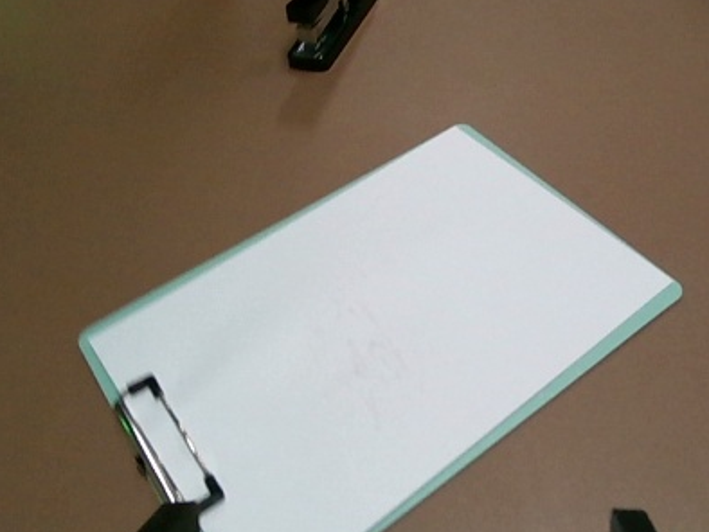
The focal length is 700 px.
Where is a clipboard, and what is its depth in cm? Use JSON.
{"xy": [339, 362], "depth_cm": 40.7}
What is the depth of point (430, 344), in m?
0.412
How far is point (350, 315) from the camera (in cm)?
42.8
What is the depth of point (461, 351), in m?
0.407
